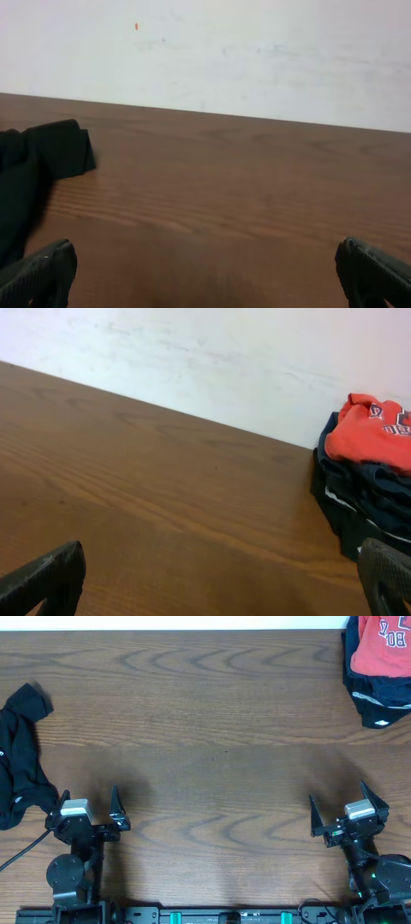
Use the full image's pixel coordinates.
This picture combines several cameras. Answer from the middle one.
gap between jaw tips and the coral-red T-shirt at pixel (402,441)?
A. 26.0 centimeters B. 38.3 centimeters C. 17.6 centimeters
B
